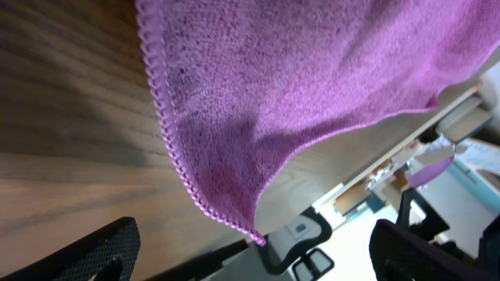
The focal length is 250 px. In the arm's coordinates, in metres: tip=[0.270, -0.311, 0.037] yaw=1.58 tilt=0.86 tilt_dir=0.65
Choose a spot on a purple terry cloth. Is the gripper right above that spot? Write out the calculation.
Purple terry cloth: pixel (280, 73)
Where the gripper would land: (210, 170)
Gap right in the image ≈ 0.044 m
Gap up in the image ≈ 0.018 m
Image right, in the arm's axes = (cos(yaw), sin(yaw)) = (cos(1.58), sin(1.58)) = (-0.009, 1.000)
Image up, in the arm's axes = (-sin(yaw), cos(yaw)) = (-1.000, -0.009)
Move = gap right * image right + gap up * image up = 0.044 * (-0.009, 1.000) + 0.018 * (-1.000, -0.009) = (-0.018, 0.044) m
New position = tip + move = (0.270, -0.311) + (-0.018, 0.044) = (0.252, -0.267) m
Length of the move = sqrt((-0.018)^2 + 0.044^2) = 0.048 m
Lined up (within 0.02 m)? 0.048 >= 0.02, so no
